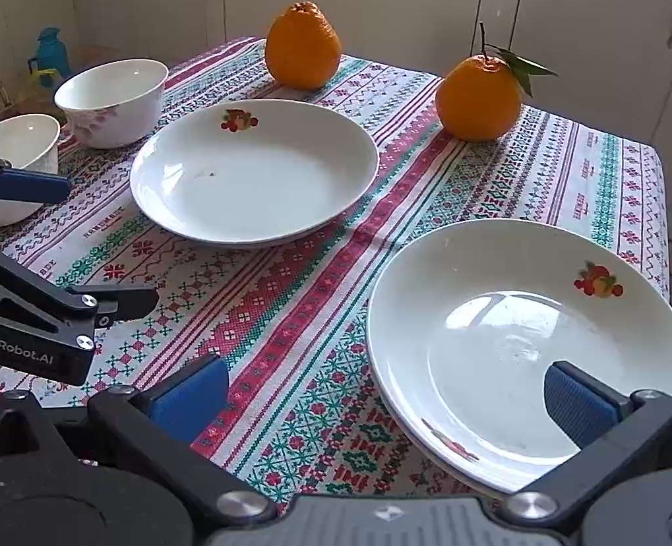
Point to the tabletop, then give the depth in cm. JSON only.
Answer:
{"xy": [299, 324], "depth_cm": 27.8}

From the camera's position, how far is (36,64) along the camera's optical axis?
4.609 feet

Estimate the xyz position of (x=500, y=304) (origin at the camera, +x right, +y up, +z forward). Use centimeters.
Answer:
(9.8, -1.9, 28.4)

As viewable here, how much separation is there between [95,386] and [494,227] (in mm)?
248

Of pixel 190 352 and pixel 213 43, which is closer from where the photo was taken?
pixel 190 352

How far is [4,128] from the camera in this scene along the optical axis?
347 mm

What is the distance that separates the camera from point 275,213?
34.8cm

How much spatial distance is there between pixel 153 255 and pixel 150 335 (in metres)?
0.069

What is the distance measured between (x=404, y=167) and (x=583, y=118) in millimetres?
809

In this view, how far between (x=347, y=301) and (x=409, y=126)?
23.3 centimetres

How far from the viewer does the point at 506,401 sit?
23.7cm

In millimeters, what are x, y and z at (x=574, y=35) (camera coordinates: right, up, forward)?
(500, 508, 873)

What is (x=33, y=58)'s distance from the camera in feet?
4.621

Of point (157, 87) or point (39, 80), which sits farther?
point (39, 80)

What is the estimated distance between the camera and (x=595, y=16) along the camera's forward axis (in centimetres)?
81.8

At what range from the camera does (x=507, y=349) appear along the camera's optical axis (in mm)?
261

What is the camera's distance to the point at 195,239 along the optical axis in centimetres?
28.7

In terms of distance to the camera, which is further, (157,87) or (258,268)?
(157,87)
